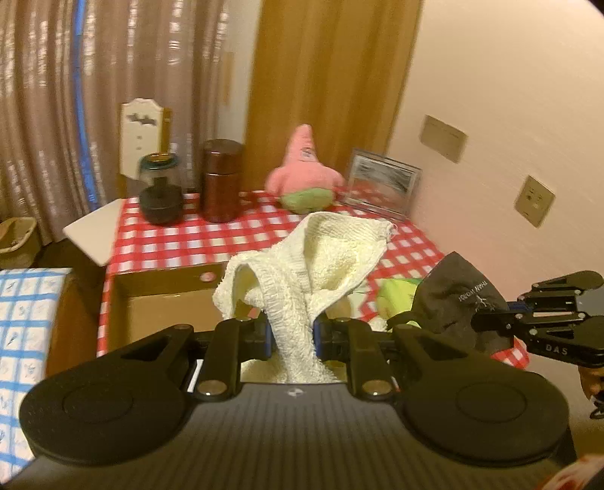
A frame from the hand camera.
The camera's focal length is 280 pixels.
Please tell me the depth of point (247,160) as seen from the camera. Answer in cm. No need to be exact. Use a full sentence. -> Seen from the camera, point (247,160) lies at a depth of 79 cm.
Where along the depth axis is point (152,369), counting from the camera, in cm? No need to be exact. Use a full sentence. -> The z-distance from the camera to point (152,369) is 6 cm.
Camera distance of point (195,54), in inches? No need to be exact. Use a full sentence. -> In this image, the depth of point (195,54) is roughly 46 in.
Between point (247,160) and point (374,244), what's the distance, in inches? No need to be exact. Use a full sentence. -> The estimated distance from point (374,244) to point (247,160) is 27 in.
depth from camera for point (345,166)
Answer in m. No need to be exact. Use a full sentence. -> The depth of point (345,166) is 0.92 m.
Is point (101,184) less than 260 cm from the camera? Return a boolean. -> true
